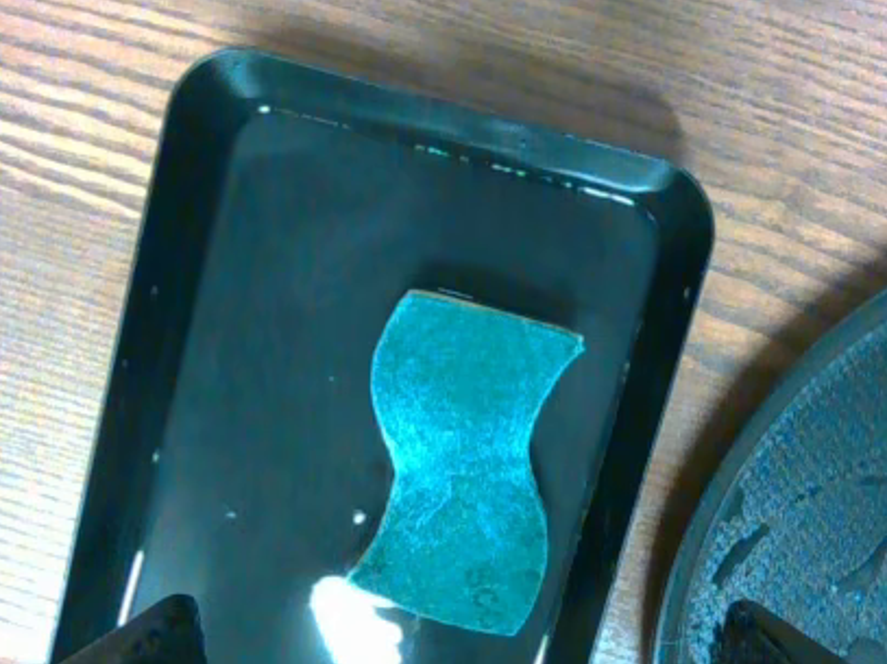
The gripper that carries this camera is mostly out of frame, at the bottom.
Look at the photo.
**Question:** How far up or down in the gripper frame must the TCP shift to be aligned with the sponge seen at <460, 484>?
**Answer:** 73 mm down

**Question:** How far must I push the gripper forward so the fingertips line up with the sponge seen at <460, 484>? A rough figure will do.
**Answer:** 145 mm

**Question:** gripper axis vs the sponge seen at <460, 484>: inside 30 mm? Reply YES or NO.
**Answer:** NO

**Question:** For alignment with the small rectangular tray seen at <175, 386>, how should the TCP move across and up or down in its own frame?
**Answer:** 113 mm to the left, then 51 mm down

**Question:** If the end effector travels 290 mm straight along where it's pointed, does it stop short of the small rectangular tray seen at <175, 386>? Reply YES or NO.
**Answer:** NO

